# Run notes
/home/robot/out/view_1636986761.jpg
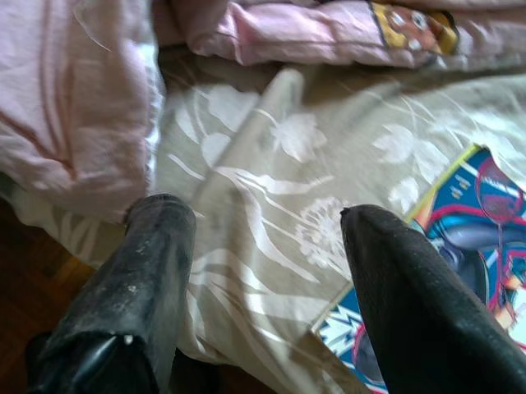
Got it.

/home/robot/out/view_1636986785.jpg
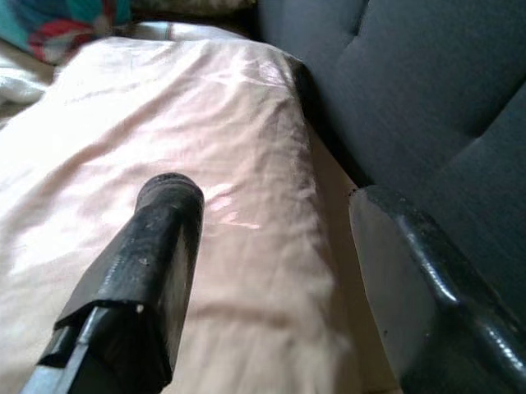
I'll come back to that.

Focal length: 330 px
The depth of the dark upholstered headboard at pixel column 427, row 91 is 37cm.
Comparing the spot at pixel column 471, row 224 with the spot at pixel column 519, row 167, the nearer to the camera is the spot at pixel column 519, row 167.
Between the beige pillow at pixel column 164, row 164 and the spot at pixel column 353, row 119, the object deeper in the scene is the spot at pixel column 353, row 119.
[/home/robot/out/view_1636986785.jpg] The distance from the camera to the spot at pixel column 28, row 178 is 30cm.
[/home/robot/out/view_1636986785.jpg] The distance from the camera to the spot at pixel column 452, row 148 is 35cm.
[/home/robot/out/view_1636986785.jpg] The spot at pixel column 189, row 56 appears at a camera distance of 50cm.
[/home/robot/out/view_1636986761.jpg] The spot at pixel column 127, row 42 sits 16cm from the camera.
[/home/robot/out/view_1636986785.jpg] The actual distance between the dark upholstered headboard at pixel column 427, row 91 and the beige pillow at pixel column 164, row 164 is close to 30cm.
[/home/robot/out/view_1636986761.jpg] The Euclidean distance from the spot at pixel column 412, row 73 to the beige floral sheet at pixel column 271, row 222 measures 18cm.
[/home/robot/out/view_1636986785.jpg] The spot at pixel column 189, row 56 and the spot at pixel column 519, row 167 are 45cm apart.
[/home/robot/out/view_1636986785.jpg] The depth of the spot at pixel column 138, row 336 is 6cm.
